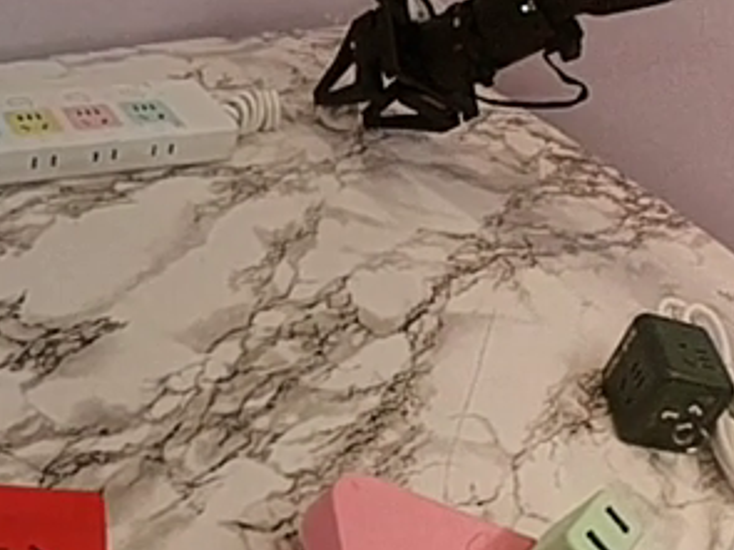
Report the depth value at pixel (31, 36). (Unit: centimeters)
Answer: 65.0 centimeters
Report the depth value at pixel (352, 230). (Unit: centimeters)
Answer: 56.9 centimeters
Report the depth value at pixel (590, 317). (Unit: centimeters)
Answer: 57.3 centimeters
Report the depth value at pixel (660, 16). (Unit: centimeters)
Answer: 78.3 centimeters
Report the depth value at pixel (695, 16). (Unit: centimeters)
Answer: 75.9 centimeters
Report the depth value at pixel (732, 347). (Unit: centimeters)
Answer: 61.0 centimeters
